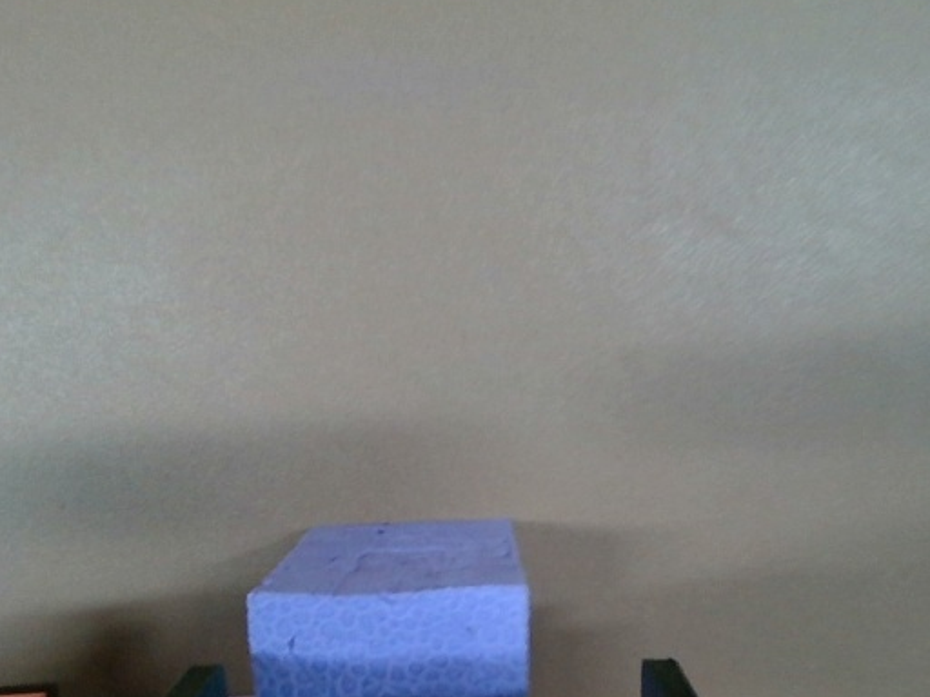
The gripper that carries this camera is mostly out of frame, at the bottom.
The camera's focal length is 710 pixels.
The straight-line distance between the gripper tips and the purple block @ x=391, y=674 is 23 mm.
